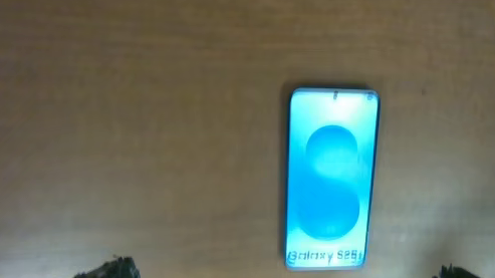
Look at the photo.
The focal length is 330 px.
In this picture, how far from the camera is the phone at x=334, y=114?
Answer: ~26.6 centimeters
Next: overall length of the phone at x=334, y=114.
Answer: ~15.9 centimeters
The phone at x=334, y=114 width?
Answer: ~7.3 centimeters
